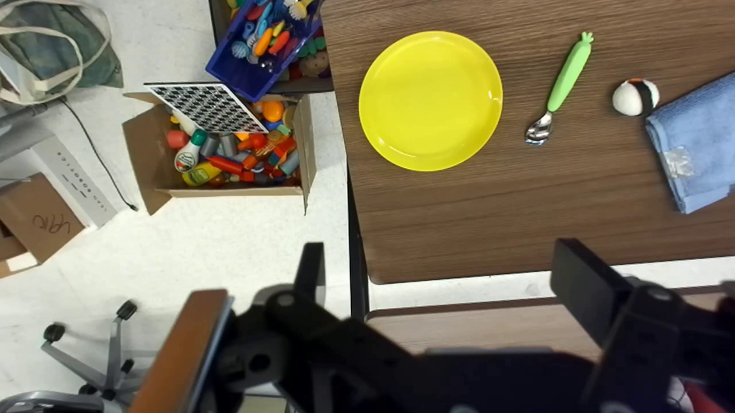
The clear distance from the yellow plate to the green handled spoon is 2 in.
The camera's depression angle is 61 deg.
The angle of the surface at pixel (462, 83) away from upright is 89 deg.
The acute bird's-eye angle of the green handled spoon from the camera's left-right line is 73 deg.
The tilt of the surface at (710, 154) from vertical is 89 deg.
